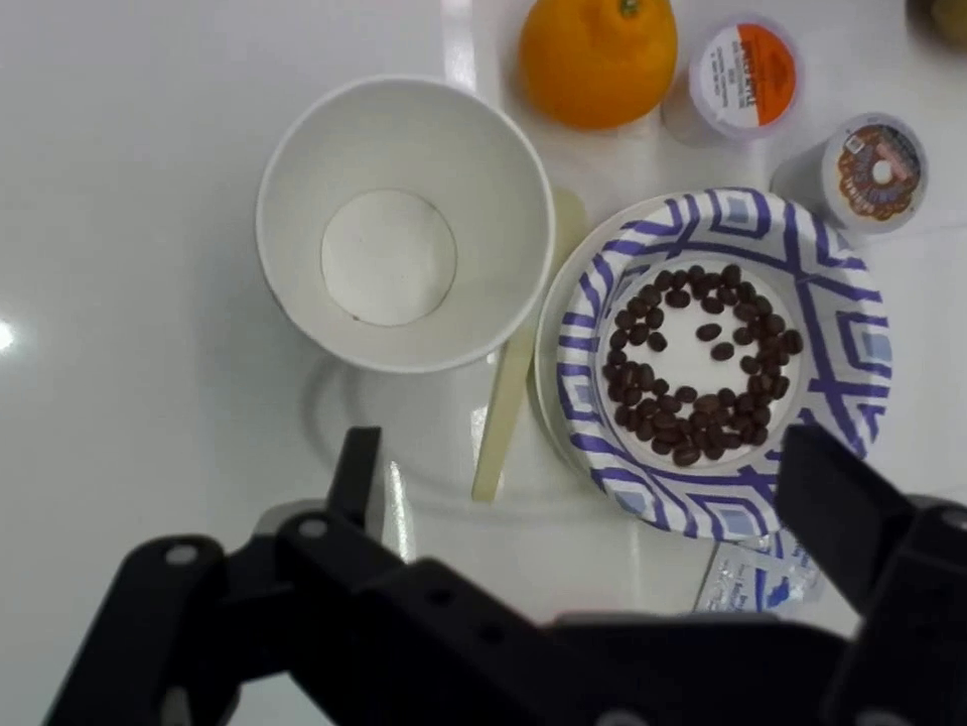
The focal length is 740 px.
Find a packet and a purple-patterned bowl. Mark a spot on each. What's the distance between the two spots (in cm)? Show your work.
Packet: at (752, 579), depth: about 35.9 cm
Purple-patterned bowl: at (848, 328), depth: about 33.3 cm
Gap in the image plane: about 12.5 cm
Depth gap = 35.9 - 33.3 = 2.6 cm
Straight-line distance = sqrt(gap in the image plane^2 + depth gap^2) = sqrt(12.5^2 + 2.6^2) = 12.8 cm
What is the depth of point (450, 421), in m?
0.34
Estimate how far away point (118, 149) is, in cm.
31.0
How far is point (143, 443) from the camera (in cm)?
32.0
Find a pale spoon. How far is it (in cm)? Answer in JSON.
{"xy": [504, 424], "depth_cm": 33.9}
